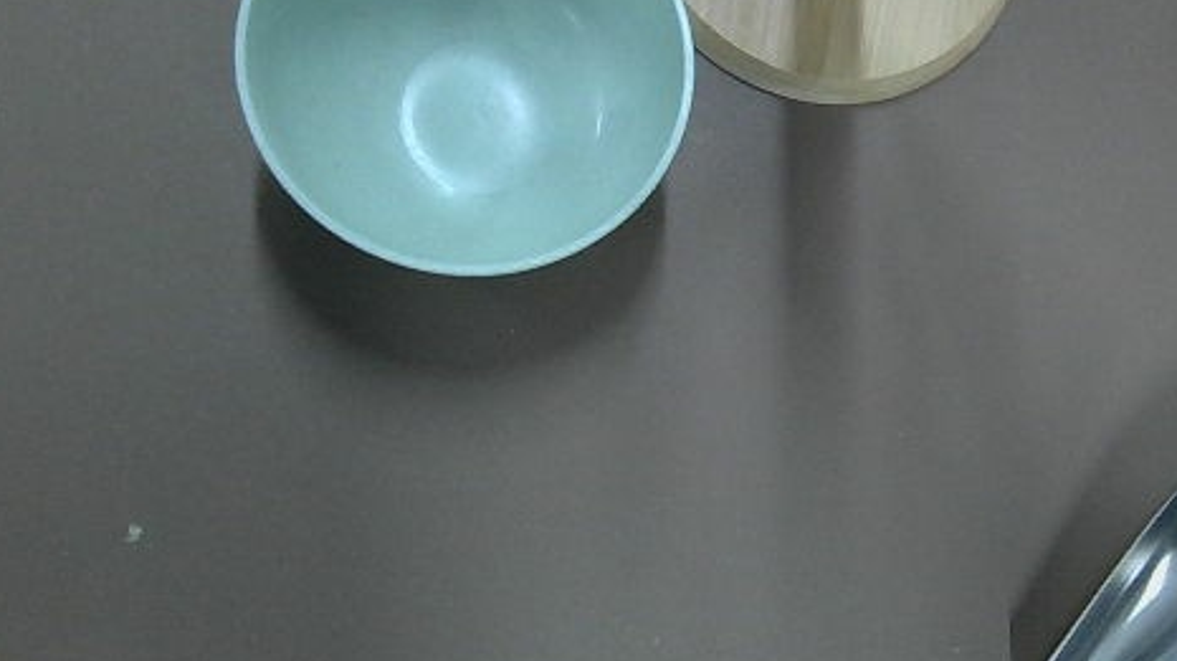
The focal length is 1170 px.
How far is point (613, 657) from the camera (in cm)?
39.0
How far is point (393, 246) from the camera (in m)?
0.346
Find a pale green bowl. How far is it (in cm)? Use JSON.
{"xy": [464, 39], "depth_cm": 39.7}
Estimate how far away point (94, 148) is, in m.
0.384
